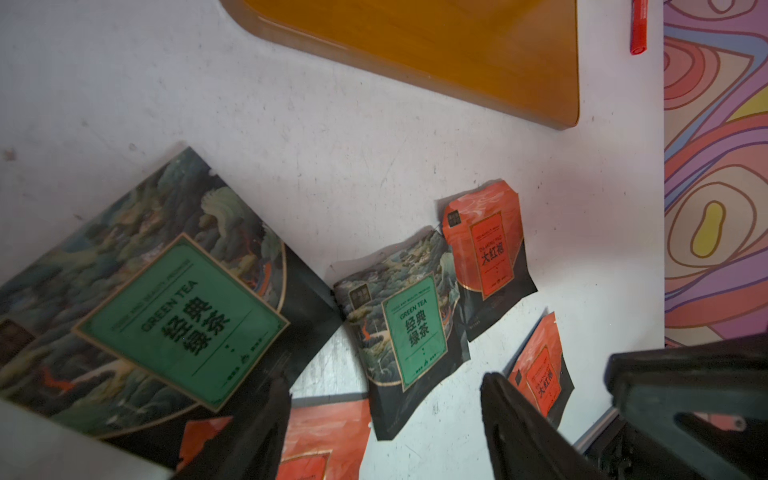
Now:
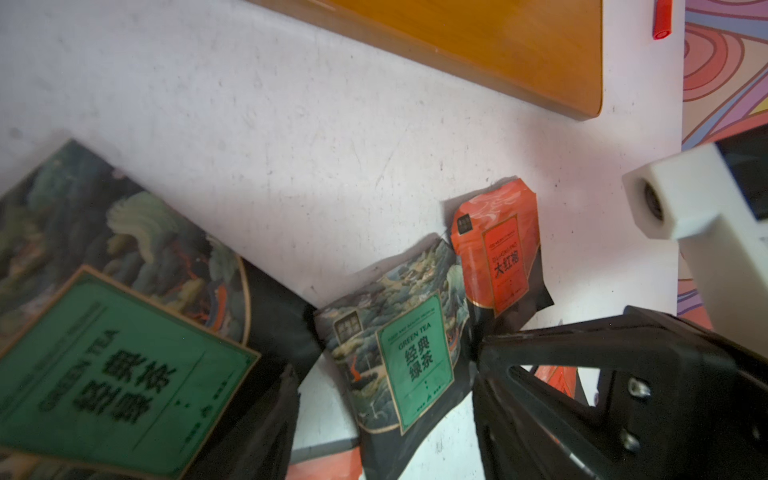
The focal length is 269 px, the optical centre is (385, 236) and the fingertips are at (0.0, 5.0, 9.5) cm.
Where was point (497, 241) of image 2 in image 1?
[483, 233]
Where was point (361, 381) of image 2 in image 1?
[370, 341]
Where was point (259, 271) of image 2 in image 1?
[293, 254]
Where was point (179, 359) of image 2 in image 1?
[232, 312]
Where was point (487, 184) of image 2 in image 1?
[474, 185]
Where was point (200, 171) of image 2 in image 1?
[250, 174]
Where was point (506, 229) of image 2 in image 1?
[491, 224]
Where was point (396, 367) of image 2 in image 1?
[398, 333]
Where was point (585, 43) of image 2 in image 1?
[561, 63]
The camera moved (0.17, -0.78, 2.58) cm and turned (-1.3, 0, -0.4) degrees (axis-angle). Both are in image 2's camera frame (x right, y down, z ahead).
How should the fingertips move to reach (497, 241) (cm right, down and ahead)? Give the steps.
Same point in image 1: (483, 233)
Lens distortion: small
With the camera's turn undone = (483, 233) rotated by (1.3, 0, 0.4) degrees = (483, 228)
Shift in x = 483 - 497 = -14 px
Pixels from centre = 483 - 385 = 98 px
Depth = (focal length × move right - pixels from centre × move ahead) / shift = (269 × 0.17 - 98 × 2.58) / (-14) = (45.73 - 252.84) / (-14) = -207.11 / (-14) = 14.8 cm
Right of the camera = (x - centre x) × depth / focal length = (497 - 385) × 14.8 / 269 = 6.2 cm
Down from the camera = (y - centre y) × depth / focal length = (241 - 236) × 14.8 / 269 = 0.3 cm
From the fingertips = (right, down, depth) - fingertips = (6.2, 0.3, 14.8) - (0.0, 5.0, 9.5) = (6.2, -4.7, 5.3) cm
Between the fingers? no
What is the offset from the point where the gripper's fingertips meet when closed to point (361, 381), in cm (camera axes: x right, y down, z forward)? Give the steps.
Same point in image 1: (370, 341)
Lens distortion: small
With the camera's turn undone = (370, 341) rotated by (1.3, 0, 0.4) degrees = (369, 334)
Shift in y = 334 - 381 = -47 px
Pixels from centre = 334 - 236 = 98 px
Depth = (focal length × move down - pixels from centre × move ahead) / shift = (269 × (-0.78) - 98 × 2.58) / (-47) = (-209.82 - 252.84) / (-47) = -462.66 / (-47) = 9.8 cm
Right of the camera ≈ -0.9 cm
Down from the camera ≈ 5.0 cm
From the fingertips = (right, down, depth) - fingertips = (-0.9, 5.0, 9.8) - (0.0, 5.0, 9.5) = (-0.9, 0.0, 0.3) cm
Between the fingers? yes
